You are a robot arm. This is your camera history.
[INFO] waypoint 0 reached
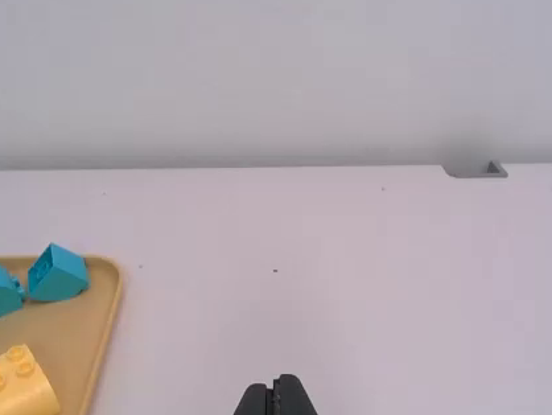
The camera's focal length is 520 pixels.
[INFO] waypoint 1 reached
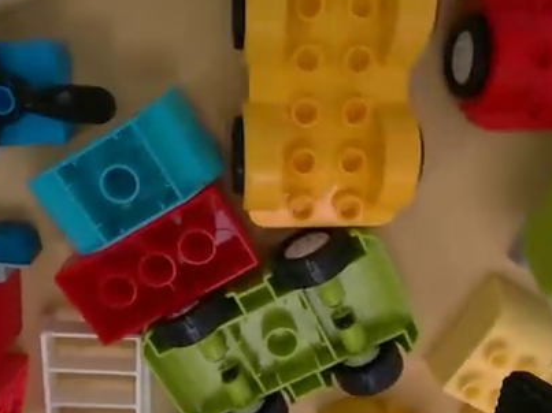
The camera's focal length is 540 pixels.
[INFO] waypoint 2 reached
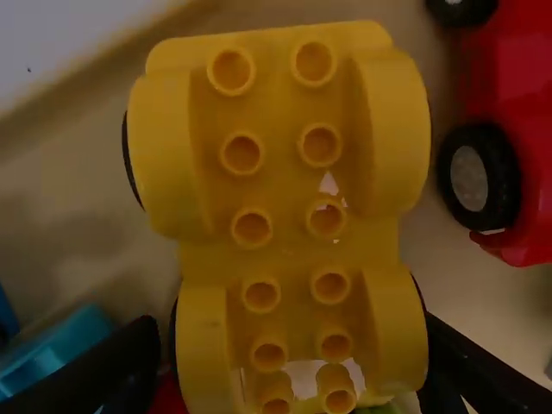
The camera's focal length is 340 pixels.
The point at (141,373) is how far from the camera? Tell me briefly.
Depth: 8.4 cm.
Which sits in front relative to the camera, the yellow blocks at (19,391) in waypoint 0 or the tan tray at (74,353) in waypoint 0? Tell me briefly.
The yellow blocks, it seems.
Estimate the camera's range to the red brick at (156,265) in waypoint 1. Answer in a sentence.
I'd estimate 18.2 cm.
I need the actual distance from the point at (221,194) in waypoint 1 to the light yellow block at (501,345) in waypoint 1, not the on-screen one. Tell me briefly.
Approximately 12.8 cm.
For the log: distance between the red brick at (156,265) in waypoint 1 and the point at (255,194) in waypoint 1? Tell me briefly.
Looks like 4.4 cm.
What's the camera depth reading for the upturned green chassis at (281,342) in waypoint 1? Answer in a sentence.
The upturned green chassis at (281,342) in waypoint 1 sits about 20.2 cm away.
